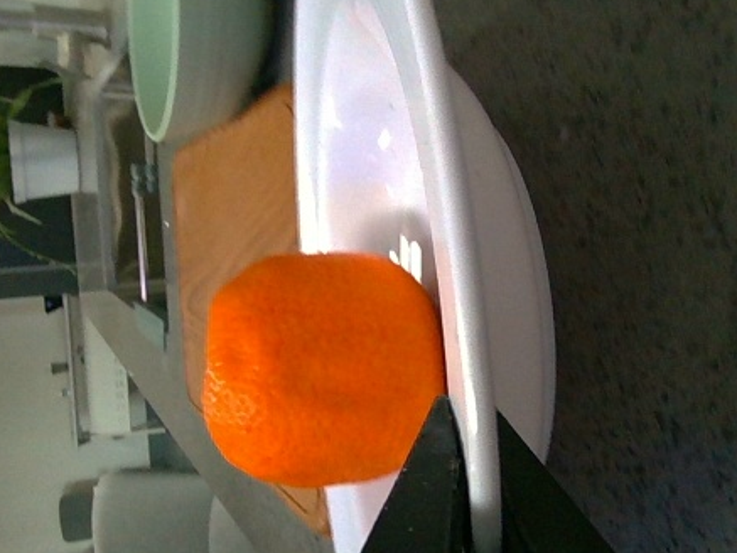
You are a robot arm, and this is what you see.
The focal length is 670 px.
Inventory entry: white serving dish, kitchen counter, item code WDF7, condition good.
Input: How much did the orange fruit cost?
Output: The photo doesn't show what the fruit cost, so I can't tell.
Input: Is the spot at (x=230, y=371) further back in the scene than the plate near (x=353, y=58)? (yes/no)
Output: No
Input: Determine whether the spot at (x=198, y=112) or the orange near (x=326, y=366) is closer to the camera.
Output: The orange near (x=326, y=366)
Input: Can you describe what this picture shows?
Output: A sideways view of a kitchen counter shows an orange citrus fruit in a white dish, with a wooden board, a pale green container and a potted plant behind it.
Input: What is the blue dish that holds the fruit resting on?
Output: The dish is white, on a dark speckled countertop.
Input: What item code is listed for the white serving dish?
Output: WDF7
